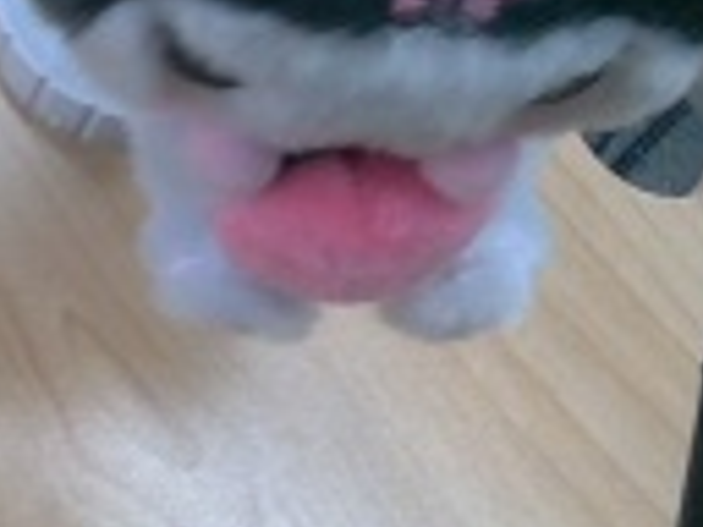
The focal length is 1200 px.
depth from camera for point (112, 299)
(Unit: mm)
approx. 217 mm
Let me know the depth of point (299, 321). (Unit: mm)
approx. 151 mm
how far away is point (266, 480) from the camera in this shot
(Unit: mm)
approx. 221 mm
